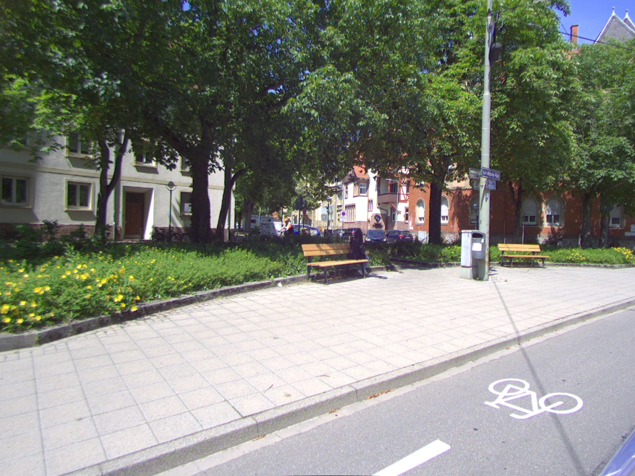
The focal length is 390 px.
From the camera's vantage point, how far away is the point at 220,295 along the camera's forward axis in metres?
6.84

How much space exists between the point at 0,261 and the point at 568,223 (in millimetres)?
38925

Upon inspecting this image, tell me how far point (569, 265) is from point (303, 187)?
38513 mm

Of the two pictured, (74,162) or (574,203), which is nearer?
(74,162)

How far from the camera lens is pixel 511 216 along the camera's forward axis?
3515 centimetres

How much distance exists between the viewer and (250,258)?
868 centimetres

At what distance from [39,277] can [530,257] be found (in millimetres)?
16088

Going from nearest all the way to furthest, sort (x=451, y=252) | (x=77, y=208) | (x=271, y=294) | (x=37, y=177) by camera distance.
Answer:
(x=271, y=294), (x=451, y=252), (x=37, y=177), (x=77, y=208)

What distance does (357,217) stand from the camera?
198 ft

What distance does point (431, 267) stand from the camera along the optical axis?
41.9 ft

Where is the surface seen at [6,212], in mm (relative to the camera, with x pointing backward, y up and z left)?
(-21080, 1304, 16113)

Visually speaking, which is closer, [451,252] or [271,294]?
[271,294]

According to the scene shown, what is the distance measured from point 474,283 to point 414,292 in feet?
8.24

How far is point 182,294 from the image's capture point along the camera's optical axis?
639 cm

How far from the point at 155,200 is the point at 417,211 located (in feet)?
89.2

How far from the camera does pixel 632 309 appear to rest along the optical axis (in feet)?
25.8

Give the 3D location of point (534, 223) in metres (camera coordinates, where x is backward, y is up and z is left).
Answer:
(-34.92, 1.28, -19.67)

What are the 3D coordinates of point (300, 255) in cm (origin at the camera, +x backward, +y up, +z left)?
(-969, -41, 41)

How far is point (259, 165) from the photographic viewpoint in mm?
15538

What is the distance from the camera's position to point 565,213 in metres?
34.2

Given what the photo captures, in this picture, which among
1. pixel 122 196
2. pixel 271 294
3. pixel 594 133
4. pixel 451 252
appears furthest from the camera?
pixel 122 196

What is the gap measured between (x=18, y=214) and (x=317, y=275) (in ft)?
65.7

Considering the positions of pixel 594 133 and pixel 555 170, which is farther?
pixel 594 133
